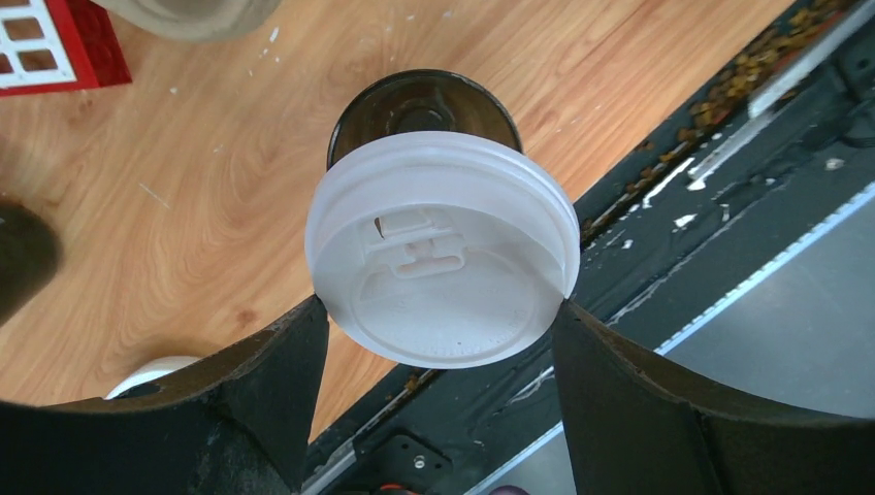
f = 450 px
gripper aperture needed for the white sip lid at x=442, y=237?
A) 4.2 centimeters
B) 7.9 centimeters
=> B
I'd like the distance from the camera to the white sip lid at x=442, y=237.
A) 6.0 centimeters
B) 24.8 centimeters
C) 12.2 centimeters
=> C
